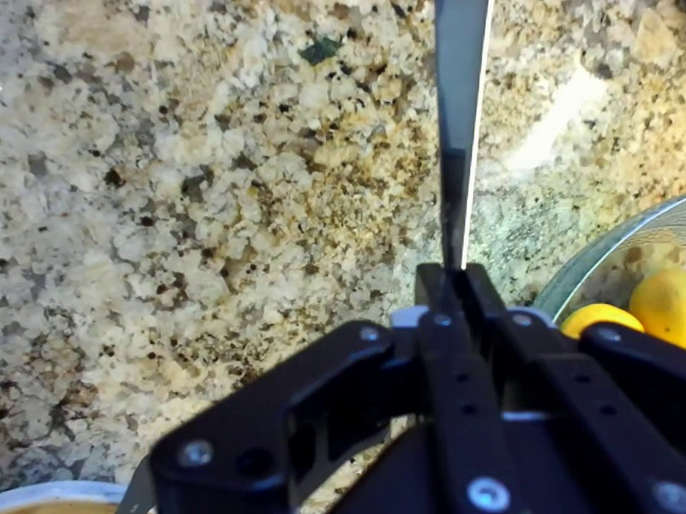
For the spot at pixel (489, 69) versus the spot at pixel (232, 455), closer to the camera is the spot at pixel (232, 455).
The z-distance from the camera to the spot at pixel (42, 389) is 11.9 inches.
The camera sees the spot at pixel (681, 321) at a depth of 12.9 inches.
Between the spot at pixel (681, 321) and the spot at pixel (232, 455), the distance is 13.2 inches.
